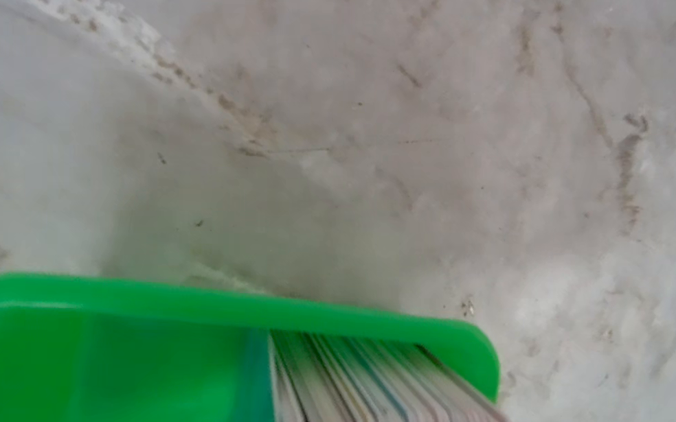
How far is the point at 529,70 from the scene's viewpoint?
0.132 metres

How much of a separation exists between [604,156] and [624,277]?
0.040 metres

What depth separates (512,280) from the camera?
0.138 m

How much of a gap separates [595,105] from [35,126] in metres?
0.151

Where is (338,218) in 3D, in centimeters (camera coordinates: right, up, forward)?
(0.1, -0.2, 12.8)

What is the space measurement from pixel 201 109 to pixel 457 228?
7.5 cm

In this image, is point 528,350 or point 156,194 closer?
point 156,194

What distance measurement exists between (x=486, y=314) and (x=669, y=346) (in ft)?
0.248

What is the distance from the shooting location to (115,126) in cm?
11.8

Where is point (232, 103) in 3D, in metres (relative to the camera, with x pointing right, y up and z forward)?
(-0.025, 0.025, 0.121)

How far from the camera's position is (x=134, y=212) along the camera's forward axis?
12.0 cm

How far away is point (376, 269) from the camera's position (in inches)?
5.15

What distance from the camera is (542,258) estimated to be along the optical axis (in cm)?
13.9

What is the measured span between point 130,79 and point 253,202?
39mm

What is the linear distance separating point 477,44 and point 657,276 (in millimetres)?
99

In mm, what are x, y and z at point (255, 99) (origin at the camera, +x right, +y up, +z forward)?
(-20, 26, 122)

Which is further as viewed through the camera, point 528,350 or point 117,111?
point 528,350

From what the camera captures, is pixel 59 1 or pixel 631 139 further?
pixel 631 139

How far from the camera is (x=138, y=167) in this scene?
12.0 centimetres

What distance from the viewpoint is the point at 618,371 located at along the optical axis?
0.483 ft

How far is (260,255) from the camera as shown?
0.412ft
